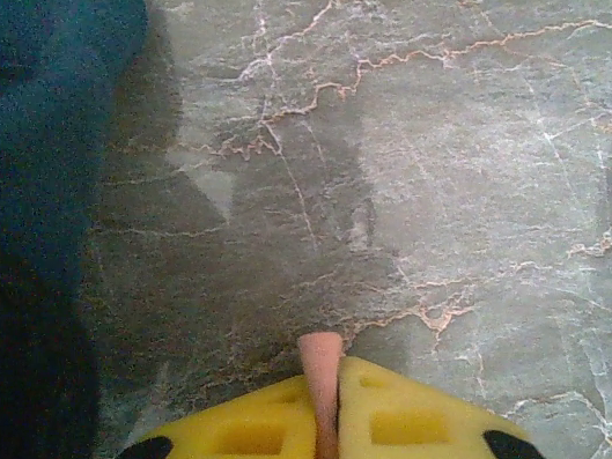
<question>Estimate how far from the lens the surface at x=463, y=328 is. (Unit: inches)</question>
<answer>Close to 3.8 in.</answer>
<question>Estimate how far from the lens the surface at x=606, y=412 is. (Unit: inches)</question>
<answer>Close to 4.0 in.</answer>
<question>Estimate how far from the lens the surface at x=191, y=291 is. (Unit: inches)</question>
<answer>Close to 3.7 in.</answer>
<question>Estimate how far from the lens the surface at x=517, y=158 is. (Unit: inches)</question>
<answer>Close to 3.6 in.</answer>
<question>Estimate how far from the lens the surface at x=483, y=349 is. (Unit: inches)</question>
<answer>Close to 3.9 in.</answer>
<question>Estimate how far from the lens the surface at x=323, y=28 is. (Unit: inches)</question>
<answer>Close to 3.4 in.</answer>
